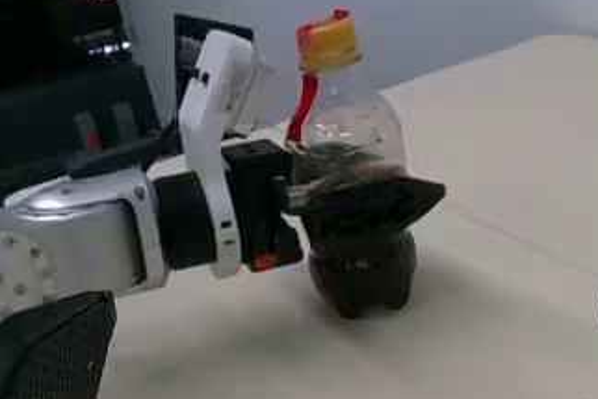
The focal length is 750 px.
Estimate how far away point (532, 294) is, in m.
0.394
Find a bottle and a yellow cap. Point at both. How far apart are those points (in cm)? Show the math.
Bottle: at (346, 130), depth ≈ 38.0 cm
Yellow cap: at (329, 47), depth ≈ 37.8 cm
Difference across the image ≈ 4.3 cm
Depth difference = 38.0 − 37.8 = 0.2 cm
Straight-line distance = √(difference across the image² + depth difference²) = √(4.3² + 0.2²) = 4.3 cm
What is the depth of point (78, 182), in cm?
34.8
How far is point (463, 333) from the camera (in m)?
0.371
